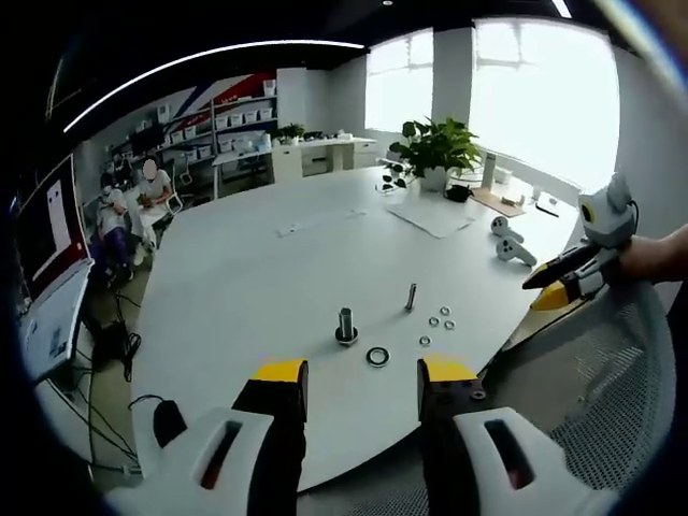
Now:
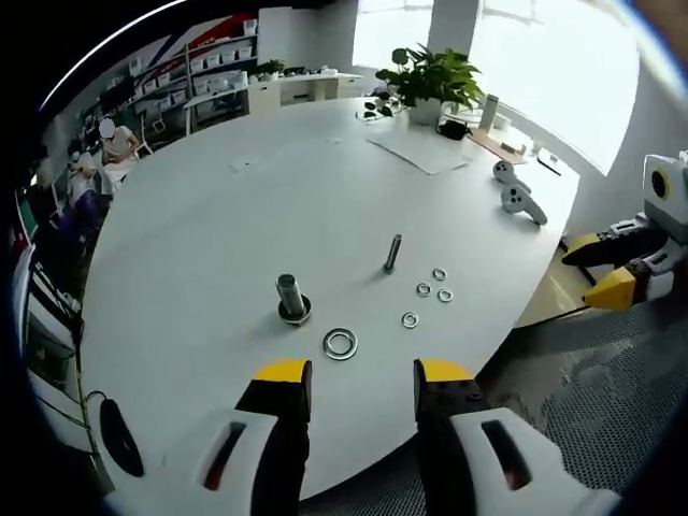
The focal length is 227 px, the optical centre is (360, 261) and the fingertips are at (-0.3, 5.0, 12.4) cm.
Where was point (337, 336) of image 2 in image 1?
[376, 352]
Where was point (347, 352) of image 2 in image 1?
[383, 362]
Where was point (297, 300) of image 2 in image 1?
[350, 327]
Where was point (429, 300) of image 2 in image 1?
[438, 328]
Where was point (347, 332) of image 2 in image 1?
[383, 349]
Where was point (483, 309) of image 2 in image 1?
[479, 332]
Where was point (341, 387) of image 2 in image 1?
[379, 385]
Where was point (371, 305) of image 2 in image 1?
[398, 332]
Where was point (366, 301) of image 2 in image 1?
[394, 329]
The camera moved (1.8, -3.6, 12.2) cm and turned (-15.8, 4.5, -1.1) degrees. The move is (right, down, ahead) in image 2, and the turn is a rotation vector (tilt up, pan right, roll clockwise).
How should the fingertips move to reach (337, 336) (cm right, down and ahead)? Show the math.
In image 1: (376, 352)
Lens distortion: too large to triangulate
Depth by eye ≈ 23.5 cm
Right of the camera ≈ -2.4 cm
Down from the camera ≈ 8.1 cm
Offset = (right, down, depth) - fingertips = (-2.4, 8.1, 23.5) - (-0.3, 5.0, 12.4) = (-2.1, 3.1, 11.1) cm
Between the fingers? no
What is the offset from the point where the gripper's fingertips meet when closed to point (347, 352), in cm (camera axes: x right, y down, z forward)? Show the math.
In image 1: (383, 362)
Lens distortion: too large to triangulate
Depth by eye ≈ 22.4 cm
Right of the camera ≈ -1.3 cm
Down from the camera ≈ 9.5 cm
Offset = (right, down, depth) - fingertips = (-1.3, 9.5, 22.4) - (-0.3, 5.0, 12.4) = (-1.0, 4.5, 10.0) cm
Between the fingers? no
